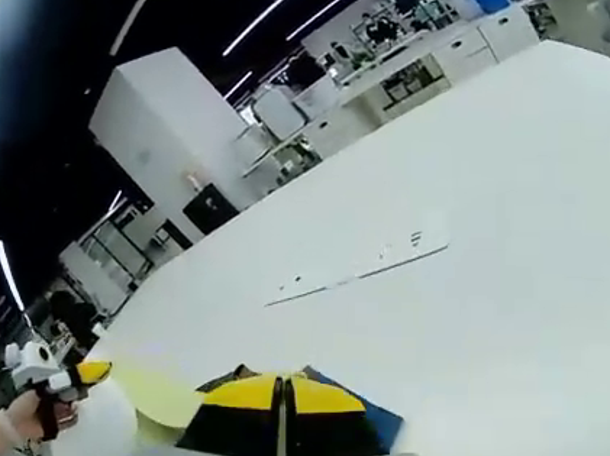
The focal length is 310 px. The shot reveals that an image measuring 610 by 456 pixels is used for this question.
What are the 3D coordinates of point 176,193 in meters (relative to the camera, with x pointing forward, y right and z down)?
(2.976, -1.334, -0.367)

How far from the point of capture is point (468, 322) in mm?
220

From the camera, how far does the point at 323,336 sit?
331 mm

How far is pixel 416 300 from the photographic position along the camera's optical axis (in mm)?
283

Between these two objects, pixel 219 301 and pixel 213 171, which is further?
pixel 213 171

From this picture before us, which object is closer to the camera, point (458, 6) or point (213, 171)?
point (458, 6)

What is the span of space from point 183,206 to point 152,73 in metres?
1.48

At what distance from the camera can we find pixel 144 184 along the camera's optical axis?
3.06m

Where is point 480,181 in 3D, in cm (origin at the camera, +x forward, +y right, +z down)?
(34.9, 22.8, -6.0)

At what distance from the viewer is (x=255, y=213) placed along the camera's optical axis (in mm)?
1062

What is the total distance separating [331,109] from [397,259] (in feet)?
6.54

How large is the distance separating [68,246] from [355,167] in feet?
20.06

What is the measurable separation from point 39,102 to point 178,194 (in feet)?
6.12

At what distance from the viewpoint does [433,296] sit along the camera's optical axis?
0.27 meters

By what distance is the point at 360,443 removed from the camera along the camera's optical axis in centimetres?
6.6

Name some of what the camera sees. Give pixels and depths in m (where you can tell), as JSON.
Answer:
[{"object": "flat white template", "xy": [357, 268], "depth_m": 0.393}, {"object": "white pillar", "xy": [168, 102], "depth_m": 2.616}, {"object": "garment", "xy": [161, 395]}]

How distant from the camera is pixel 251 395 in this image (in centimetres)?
9.0

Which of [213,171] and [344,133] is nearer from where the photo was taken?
[344,133]
